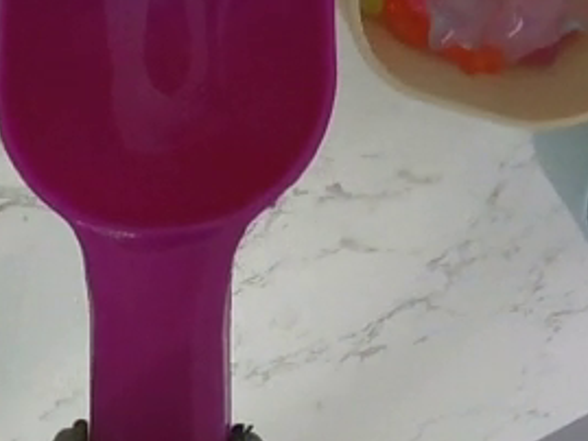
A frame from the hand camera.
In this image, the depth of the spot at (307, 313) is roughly 13.4 inches.
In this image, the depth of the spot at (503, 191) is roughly 12.7 inches.
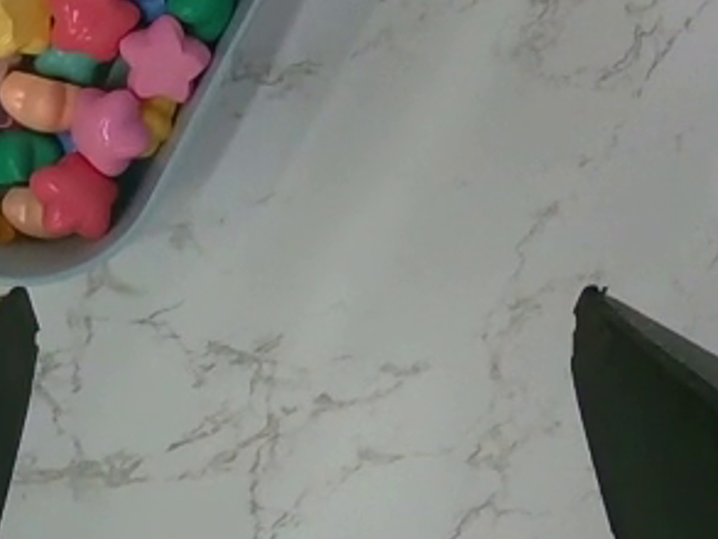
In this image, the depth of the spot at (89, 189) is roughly 10.0 inches.
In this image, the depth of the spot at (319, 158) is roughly 11.9 inches.
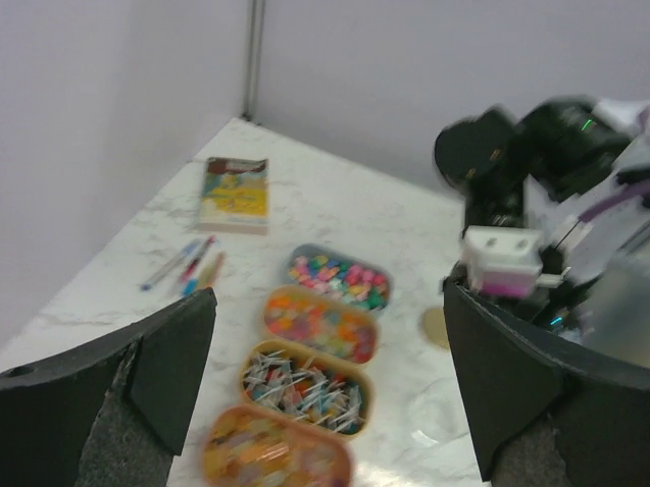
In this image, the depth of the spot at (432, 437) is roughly 23.3 inches.
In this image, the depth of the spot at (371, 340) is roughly 25.3 inches.
